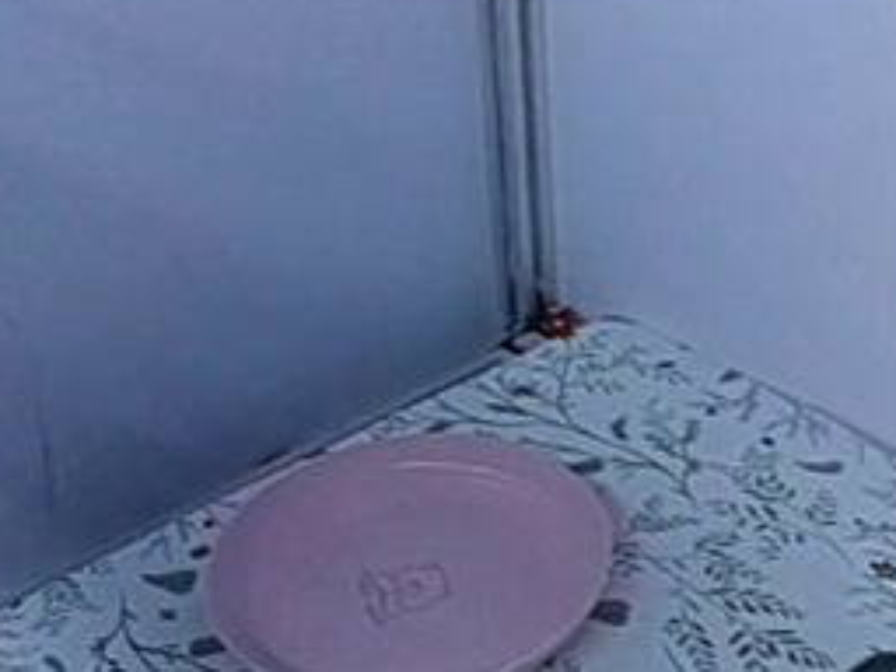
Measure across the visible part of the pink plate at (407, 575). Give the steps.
Actual span ≈ 19.6 cm
Edge pixels: (211, 613), (609, 534)
Span in pixels = sqrt((609 - 211)^2 + (613 - 534)^2) = 406 px
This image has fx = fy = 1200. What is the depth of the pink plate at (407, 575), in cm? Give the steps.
Depth = focal length * actual span / span in pixels = 1200 * 19.6 / 406 = 57.9 cm
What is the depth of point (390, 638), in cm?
55.0
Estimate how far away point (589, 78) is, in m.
0.72
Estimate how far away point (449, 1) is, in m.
0.69
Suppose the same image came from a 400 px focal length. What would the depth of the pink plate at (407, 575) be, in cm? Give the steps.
Depth = focal length * actual span / span in pixels = 400 * 19.6 / 406 = 19.3 cm
